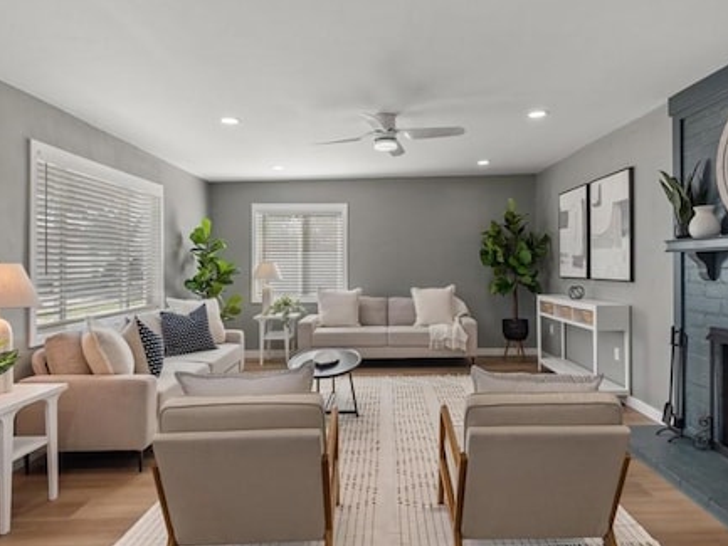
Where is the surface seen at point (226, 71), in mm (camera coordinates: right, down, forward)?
(-852, -1269, 3189)

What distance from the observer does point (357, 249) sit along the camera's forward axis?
7.40 m

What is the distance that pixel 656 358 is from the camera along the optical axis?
3994 mm

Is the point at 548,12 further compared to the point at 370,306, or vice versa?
the point at 370,306

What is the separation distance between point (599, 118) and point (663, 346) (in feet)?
6.55

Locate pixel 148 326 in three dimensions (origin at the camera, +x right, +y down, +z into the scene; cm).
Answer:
(-189, 47, 462)

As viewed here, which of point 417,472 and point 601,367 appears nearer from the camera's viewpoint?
point 417,472

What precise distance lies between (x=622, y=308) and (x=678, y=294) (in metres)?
0.77

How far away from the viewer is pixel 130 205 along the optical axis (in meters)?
5.24

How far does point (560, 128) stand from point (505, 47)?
2059 mm

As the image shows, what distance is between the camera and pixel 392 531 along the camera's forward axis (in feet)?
8.38

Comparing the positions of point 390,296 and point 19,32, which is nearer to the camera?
point 19,32

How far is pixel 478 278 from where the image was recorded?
720 centimetres

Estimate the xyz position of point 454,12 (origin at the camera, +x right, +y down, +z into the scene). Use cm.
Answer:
(45, -126, 238)

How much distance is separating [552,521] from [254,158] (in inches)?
194

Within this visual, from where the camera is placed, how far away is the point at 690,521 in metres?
2.55

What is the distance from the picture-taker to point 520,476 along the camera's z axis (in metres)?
1.96

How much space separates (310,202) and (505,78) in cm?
454

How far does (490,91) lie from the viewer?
11.5 ft

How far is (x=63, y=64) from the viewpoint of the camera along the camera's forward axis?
123 inches

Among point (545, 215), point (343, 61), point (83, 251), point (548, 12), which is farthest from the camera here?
point (545, 215)

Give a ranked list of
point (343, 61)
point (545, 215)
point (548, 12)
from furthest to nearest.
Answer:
point (545, 215)
point (343, 61)
point (548, 12)

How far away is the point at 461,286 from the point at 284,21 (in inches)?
208
